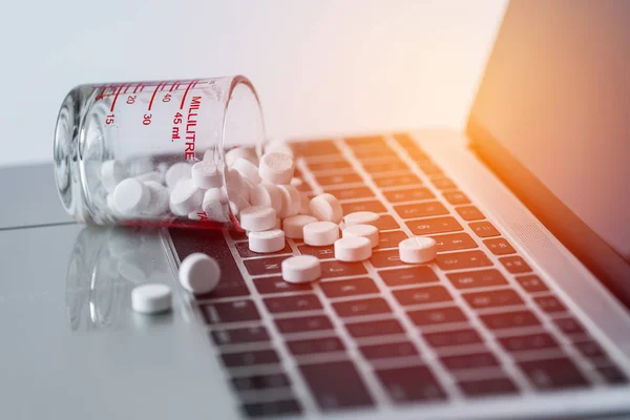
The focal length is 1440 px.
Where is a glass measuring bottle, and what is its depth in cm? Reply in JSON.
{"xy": [156, 151], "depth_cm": 42.7}
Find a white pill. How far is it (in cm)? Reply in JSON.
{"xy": [200, 273], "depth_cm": 38.2}
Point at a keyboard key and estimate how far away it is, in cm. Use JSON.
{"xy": [552, 374], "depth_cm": 33.6}
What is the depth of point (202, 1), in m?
0.568
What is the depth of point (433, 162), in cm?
49.1
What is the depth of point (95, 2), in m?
0.566
